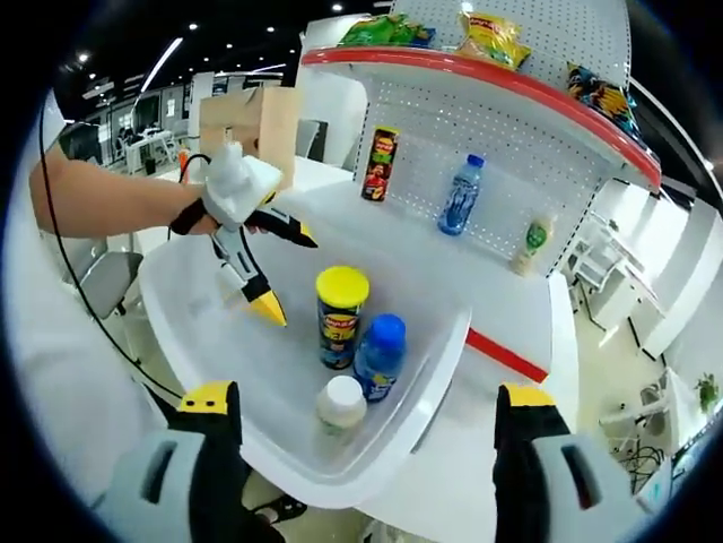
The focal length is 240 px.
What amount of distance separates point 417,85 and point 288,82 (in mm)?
3590

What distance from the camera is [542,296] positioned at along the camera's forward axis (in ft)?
1.511

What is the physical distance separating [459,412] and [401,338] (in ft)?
0.868

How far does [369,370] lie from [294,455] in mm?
205

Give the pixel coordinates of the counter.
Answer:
(395,255)

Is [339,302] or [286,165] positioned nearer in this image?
[339,302]

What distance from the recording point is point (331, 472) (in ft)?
0.888

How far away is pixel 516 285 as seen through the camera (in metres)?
0.472

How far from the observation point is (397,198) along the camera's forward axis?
0.707 m

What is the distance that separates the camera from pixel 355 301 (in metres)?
0.292

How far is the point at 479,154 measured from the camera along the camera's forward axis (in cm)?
52.3

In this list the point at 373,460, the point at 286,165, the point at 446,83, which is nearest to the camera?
the point at 373,460

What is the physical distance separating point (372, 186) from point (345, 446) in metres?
0.596

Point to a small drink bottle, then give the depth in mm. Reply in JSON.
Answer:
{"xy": [528, 248], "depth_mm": 470}

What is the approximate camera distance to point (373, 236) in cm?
50.0

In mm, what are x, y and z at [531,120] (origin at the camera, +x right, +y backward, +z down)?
(382, -392, -365)

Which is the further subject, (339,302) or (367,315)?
(367,315)

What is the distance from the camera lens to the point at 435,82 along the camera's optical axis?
37.2 centimetres

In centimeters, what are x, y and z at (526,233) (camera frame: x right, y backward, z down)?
(36.1, -47.1, -9.0)
